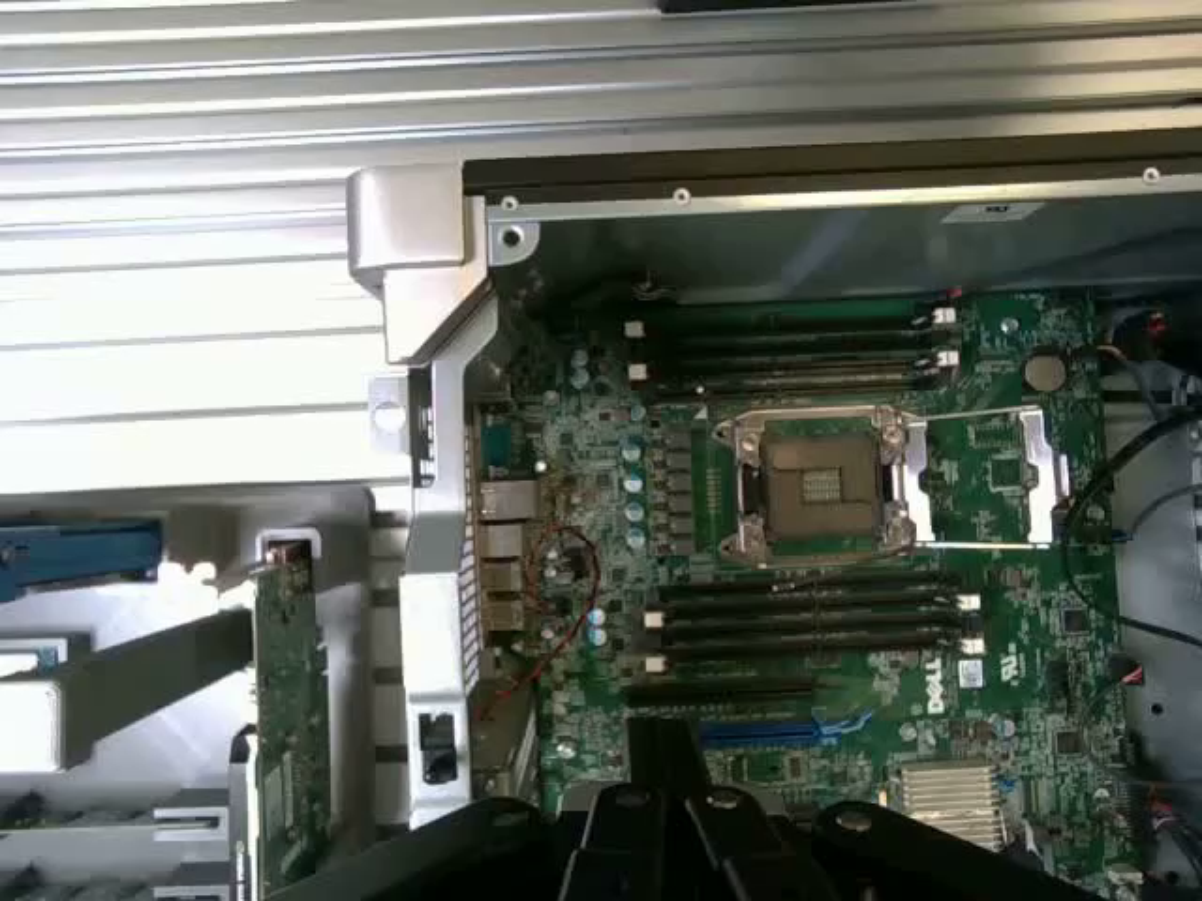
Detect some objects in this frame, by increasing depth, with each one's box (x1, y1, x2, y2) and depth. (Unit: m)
1. blue plastic part: [0, 520, 163, 603]; 0.266 m
2. green circuit board: [254, 542, 332, 897]; 0.319 m
3. black cable: [1059, 407, 1202, 649]; 0.341 m
4. silver heatsink: [902, 760, 1005, 850]; 0.348 m
5. blue plastic part: [699, 711, 871, 749]; 0.350 m
6. green computer motherboard: [479, 293, 1136, 892]; 0.360 m
7. green circuit board: [481, 291, 1136, 892]; 0.363 m

